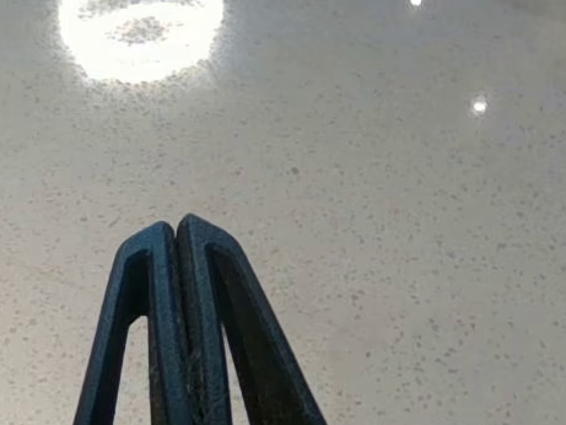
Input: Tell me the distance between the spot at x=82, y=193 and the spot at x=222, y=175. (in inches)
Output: 3.5 inches.
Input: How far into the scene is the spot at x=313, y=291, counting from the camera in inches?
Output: 17.1 inches.
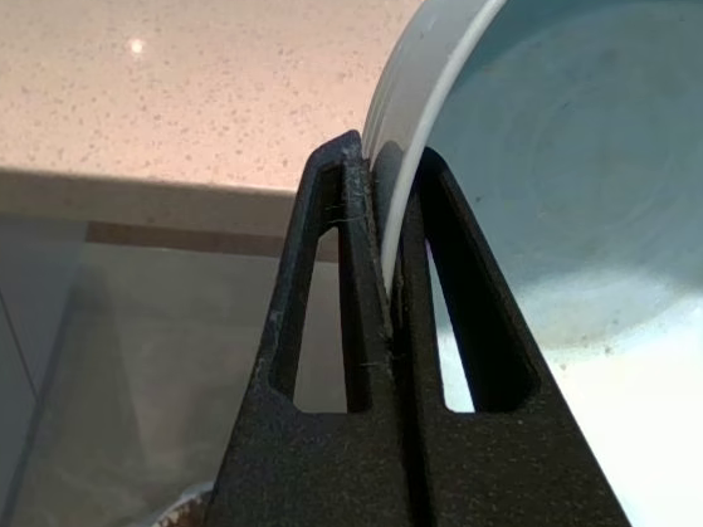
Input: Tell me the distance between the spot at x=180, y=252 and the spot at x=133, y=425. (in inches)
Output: 12.9 inches.
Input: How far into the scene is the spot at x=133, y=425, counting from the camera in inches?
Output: 47.6 inches.
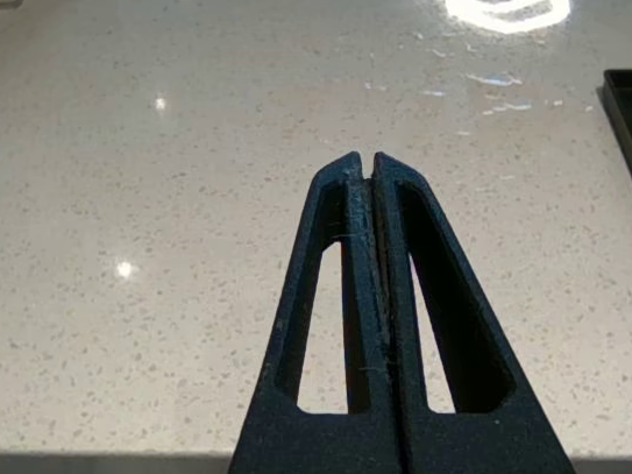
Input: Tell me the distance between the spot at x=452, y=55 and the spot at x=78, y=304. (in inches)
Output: 13.1 inches.
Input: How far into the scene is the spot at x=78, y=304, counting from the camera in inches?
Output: 16.5 inches.
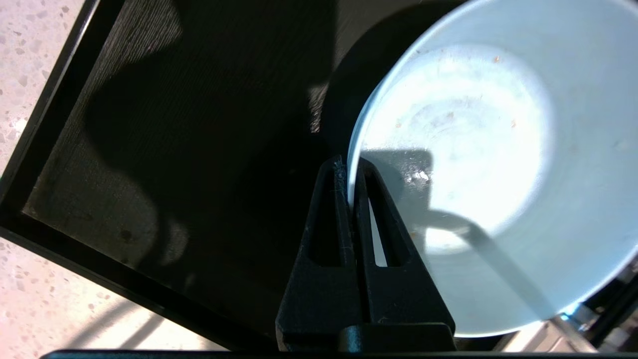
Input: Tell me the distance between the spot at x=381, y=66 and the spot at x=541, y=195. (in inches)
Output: 4.4 inches.
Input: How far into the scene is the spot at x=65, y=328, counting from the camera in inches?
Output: 7.0 inches.
